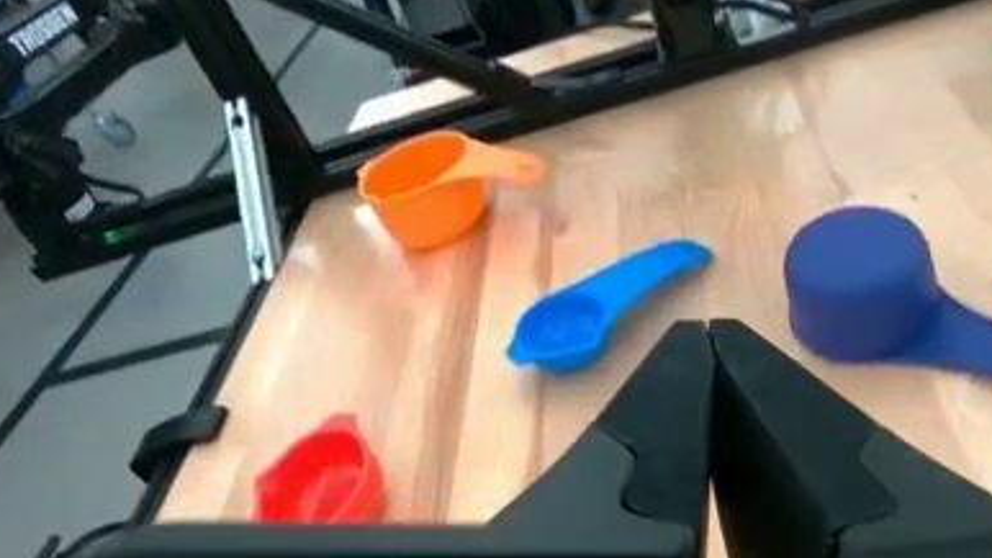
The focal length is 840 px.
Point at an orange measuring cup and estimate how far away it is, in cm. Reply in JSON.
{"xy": [425, 181], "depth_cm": 59.6}
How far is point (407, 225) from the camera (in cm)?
56.9
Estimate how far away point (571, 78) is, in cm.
70.0
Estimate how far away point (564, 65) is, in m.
0.72
